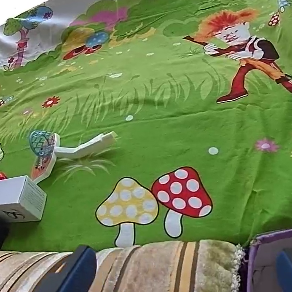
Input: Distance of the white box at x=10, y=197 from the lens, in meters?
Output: 0.250 m
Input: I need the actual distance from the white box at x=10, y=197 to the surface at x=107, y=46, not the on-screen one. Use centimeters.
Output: 38.8 cm
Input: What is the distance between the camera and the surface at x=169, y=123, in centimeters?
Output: 30.4 cm
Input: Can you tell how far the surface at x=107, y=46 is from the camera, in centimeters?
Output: 52.7 cm
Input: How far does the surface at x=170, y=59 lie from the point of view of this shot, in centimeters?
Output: 40.9 cm
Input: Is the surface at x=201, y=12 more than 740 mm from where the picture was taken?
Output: no
